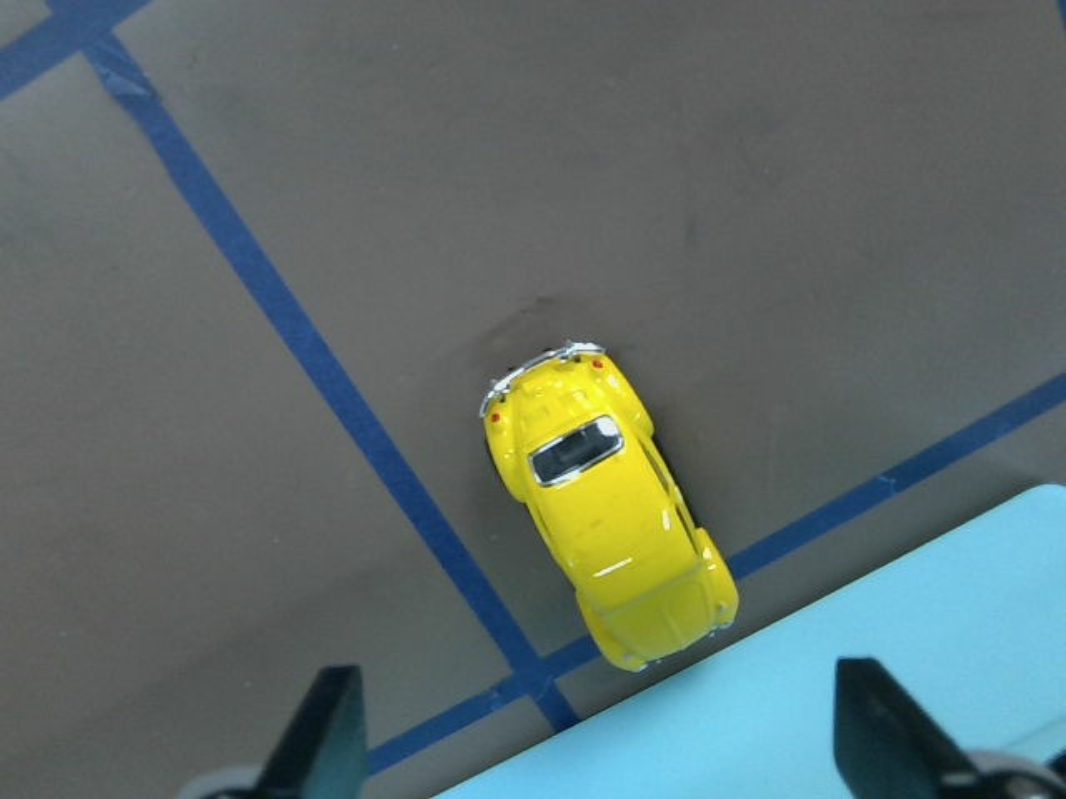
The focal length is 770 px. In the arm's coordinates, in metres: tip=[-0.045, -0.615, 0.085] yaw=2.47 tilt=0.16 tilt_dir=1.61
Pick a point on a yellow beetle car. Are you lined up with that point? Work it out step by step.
Yellow beetle car: at (568, 425)
Going straight down, the gripper lands at: (560, 571)
Gap right in the image ≈ 0.004 m
Gap up in the image ≈ 0.038 m
Image right, in the arm's axes = (cos(yaw), sin(yaw)) = (cos(2.47), sin(2.47)) = (-0.783, 0.622)
Image up, in the arm's axes = (-sin(yaw), cos(yaw)) = (-0.622, -0.783)
Move = gap right × image right + gap up × image up = 0.004 × (-0.783, 0.622) + 0.038 × (-0.622, -0.783) = (-0.027, -0.027) m
Target = tip + move = (-0.045, -0.615) + (-0.027, -0.027) = (-0.072, -0.642) m
Length of the move = √((-0.027)² + (-0.027)²) = 0.038 m
Lined up (within 0.02 m)? 0.038 ≥ 0.02, so no
